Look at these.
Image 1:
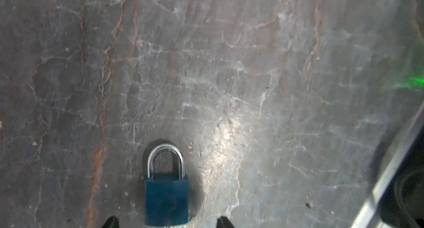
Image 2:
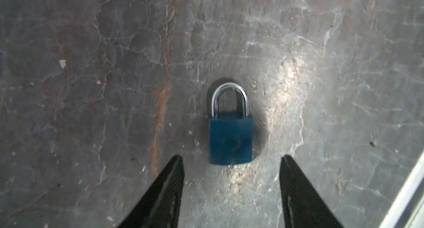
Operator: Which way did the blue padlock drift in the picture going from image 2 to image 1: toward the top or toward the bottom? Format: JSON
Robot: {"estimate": "toward the bottom"}
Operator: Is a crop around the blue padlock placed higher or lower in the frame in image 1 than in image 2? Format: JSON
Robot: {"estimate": "lower"}
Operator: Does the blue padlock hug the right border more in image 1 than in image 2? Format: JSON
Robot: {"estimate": "no"}
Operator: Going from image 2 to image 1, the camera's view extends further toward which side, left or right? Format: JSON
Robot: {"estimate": "right"}
